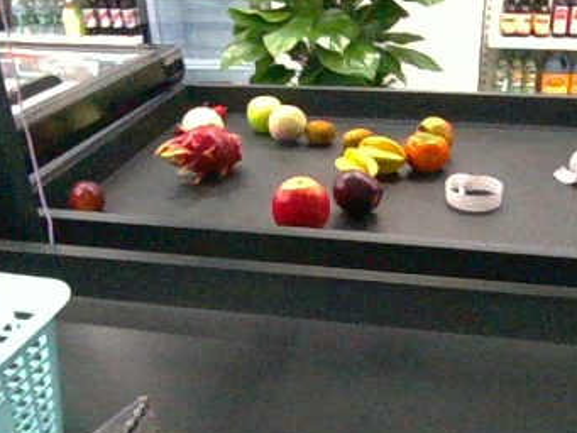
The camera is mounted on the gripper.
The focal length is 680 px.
* **the red fruit at (x=207, y=151) grip opening:** 0.3 feet
* **the red fruit at (x=207, y=151) tip-to-tip length:** 0.4 feet
* **viewer distance to the red fruit at (x=207, y=151):** 4.1 feet
